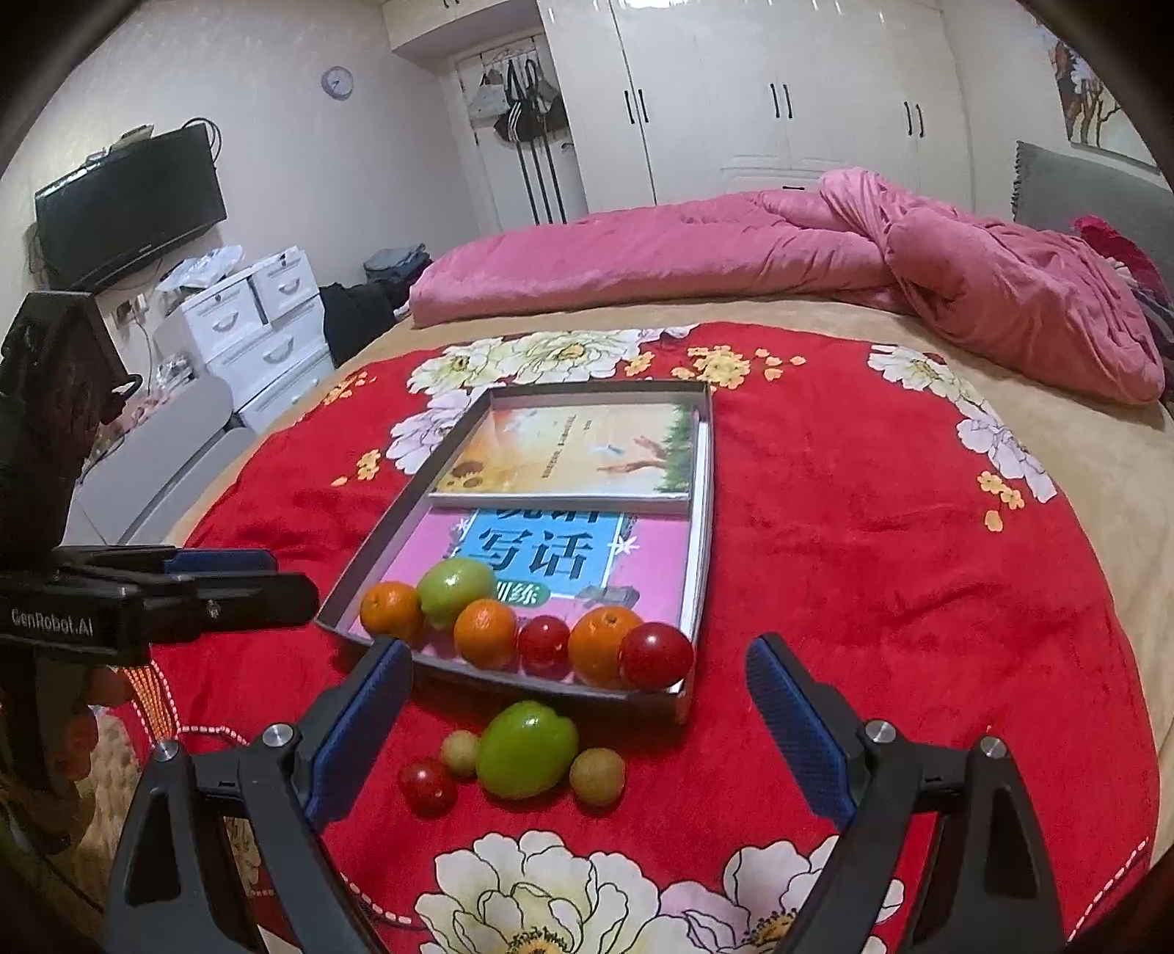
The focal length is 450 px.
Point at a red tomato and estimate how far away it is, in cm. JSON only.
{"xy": [654, 654], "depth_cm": 17.2}
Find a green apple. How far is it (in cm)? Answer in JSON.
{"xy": [527, 750], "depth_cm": 17.7}
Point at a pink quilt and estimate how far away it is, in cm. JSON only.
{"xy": [596, 260], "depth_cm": 70.0}
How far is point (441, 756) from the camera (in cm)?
19.6
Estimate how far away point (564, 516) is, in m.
0.320
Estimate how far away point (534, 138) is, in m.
2.358
